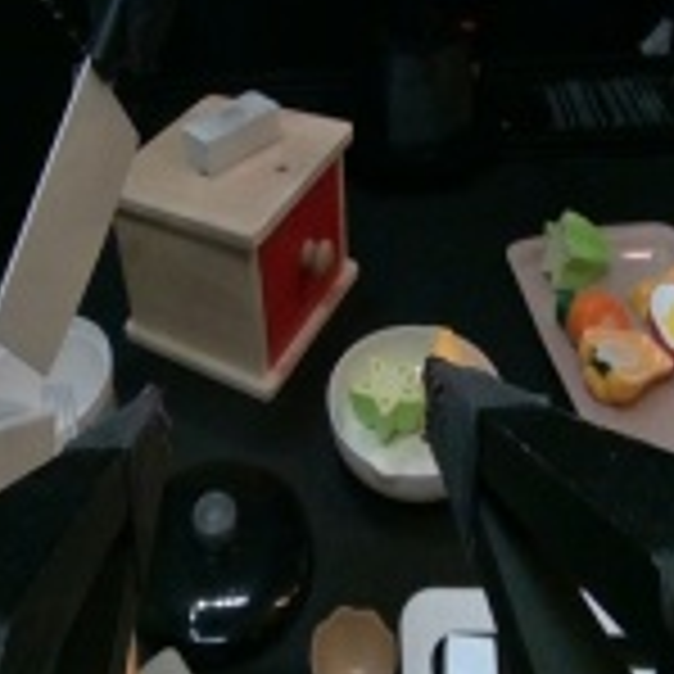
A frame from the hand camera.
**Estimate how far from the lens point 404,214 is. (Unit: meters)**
Approx. 0.609 m.

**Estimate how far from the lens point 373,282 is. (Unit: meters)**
Approx. 0.549 m.

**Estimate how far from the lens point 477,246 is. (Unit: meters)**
Approx. 0.571 m.

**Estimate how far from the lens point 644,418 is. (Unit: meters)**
Approx. 0.437 m.

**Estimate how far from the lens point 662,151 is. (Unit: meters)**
Approx. 0.643 m.

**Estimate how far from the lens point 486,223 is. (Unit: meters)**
Approx. 0.590 m.

